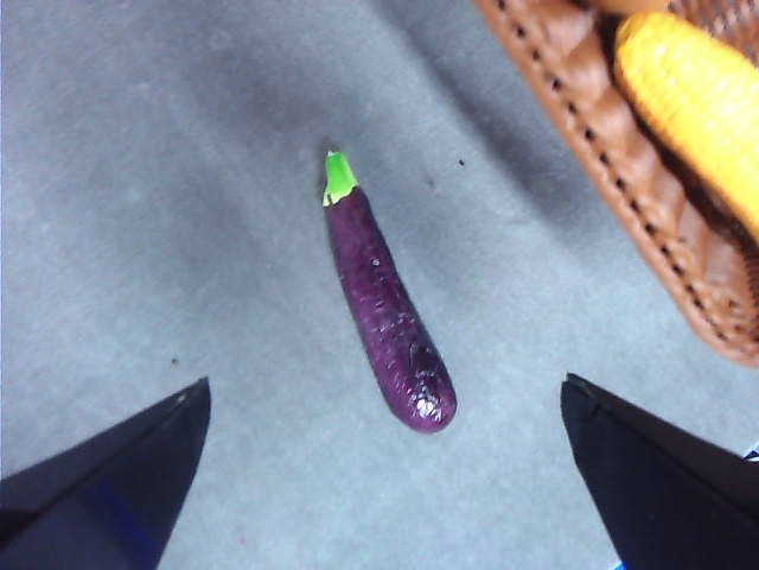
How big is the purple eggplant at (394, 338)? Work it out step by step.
True size: about 15.8 cm
Edges: (324, 183), (437, 431)
Size in the image = sqrt((437 - 324)^2 + (431 - 183)^2) = 273 px
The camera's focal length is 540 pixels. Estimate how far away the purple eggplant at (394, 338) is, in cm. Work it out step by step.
Depth = focal length * true size / size in the image = 540 * 15.8 / 273 = 31.3 cm
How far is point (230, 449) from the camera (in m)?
0.321
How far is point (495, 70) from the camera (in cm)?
36.3
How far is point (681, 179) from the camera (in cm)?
20.0
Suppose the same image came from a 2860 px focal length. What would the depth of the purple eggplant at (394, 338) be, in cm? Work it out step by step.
Depth = focal length * true size / size in the image = 2860 * 15.8 / 273 = 165.5 cm
